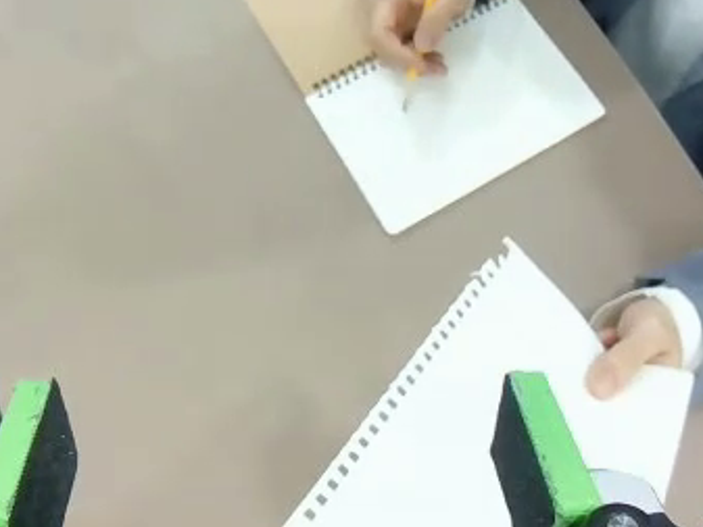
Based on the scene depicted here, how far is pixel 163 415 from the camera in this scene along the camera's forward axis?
0.554 metres

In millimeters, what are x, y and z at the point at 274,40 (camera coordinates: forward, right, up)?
(633, -67, 192)

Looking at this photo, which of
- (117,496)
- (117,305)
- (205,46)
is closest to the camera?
(117,496)

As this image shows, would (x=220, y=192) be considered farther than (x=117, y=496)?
Yes

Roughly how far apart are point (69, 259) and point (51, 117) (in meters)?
0.137

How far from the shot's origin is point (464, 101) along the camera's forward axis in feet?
1.979

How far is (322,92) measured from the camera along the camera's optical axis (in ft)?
2.015

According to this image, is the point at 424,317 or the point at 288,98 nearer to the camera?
the point at 424,317

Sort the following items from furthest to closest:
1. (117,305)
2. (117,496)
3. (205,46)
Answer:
(205,46)
(117,305)
(117,496)

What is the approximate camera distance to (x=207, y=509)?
532 mm

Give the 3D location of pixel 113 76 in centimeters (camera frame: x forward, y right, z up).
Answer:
(63.7, -21.2, 16.5)

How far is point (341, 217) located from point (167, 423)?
0.207 meters

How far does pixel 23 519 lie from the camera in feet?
0.342

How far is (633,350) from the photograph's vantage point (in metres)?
0.380

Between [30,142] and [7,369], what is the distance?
0.662 ft

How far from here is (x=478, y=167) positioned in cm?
58.7

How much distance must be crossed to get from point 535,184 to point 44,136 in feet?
1.382

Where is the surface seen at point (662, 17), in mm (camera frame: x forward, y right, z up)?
(607, 276, 215)

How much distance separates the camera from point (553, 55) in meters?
0.609

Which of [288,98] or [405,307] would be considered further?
[288,98]

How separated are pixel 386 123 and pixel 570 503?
52.1cm

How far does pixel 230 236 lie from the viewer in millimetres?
588
